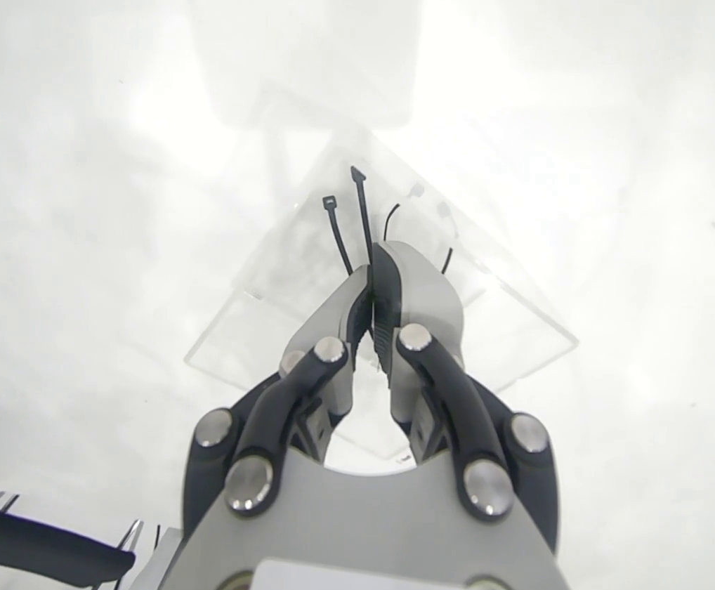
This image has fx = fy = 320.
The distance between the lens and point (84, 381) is 19.5 cm.
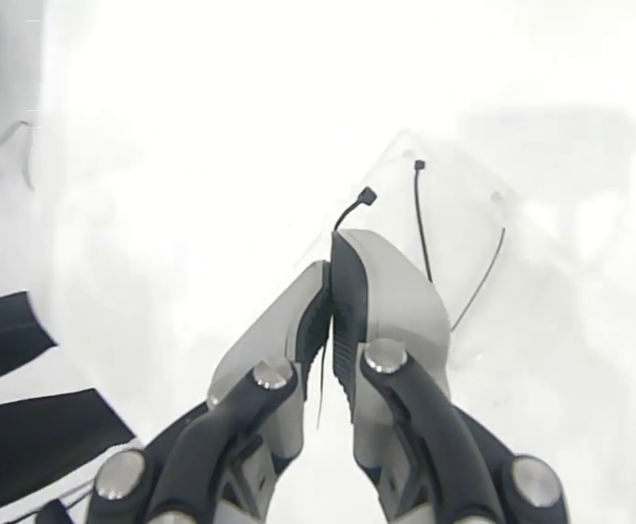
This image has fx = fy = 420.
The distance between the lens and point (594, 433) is 19.1 cm.
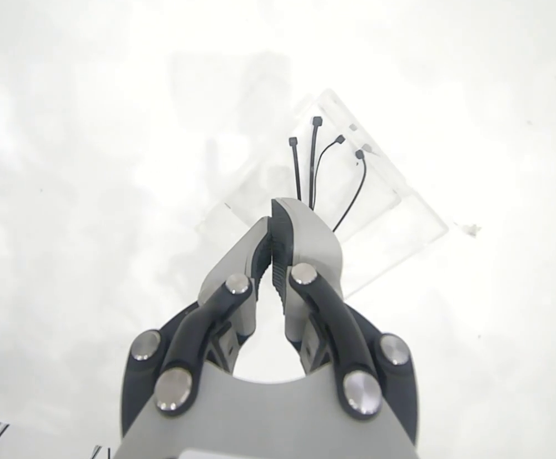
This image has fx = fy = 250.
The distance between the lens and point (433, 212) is 16.8 cm.
